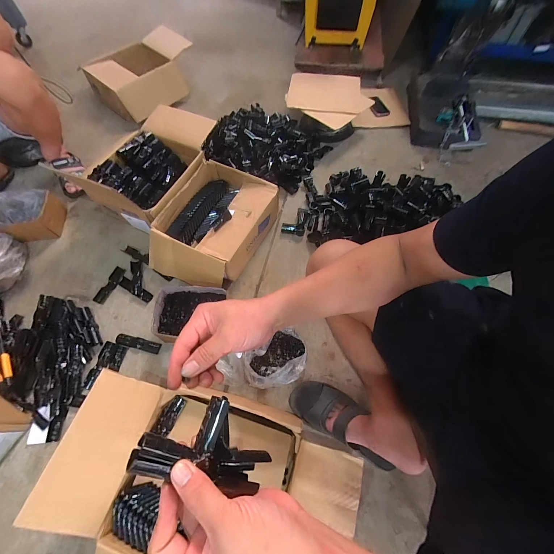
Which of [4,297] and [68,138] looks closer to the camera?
[4,297]

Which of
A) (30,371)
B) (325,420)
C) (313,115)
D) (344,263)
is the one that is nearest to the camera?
(344,263)

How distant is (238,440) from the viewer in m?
0.598

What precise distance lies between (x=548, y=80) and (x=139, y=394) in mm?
2706

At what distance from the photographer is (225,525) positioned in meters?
0.213

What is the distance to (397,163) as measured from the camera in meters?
1.119

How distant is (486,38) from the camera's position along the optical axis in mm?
1305

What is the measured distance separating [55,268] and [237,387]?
729 mm

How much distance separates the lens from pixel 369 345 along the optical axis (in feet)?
1.653

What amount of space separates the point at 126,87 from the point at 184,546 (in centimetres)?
174.1

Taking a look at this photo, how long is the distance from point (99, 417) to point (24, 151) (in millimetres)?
1279

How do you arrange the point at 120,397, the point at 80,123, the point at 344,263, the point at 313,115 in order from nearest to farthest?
the point at 344,263 → the point at 120,397 → the point at 313,115 → the point at 80,123

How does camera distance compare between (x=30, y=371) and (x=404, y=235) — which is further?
(x=30, y=371)

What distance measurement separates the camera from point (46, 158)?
1064 millimetres

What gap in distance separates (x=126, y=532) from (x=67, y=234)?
0.898 m

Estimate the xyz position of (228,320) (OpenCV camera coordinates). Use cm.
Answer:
(-5.6, 5.1, 31.1)

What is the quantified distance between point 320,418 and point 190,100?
1.435 metres

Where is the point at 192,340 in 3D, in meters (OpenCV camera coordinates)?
(-0.100, 0.075, 0.318)

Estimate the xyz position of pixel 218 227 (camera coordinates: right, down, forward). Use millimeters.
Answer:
(-178, -150, 815)

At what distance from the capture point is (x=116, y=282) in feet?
2.790

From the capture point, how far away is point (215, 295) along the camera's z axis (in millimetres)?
787

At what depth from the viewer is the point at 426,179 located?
103.5 cm

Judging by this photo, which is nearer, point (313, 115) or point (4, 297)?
point (4, 297)
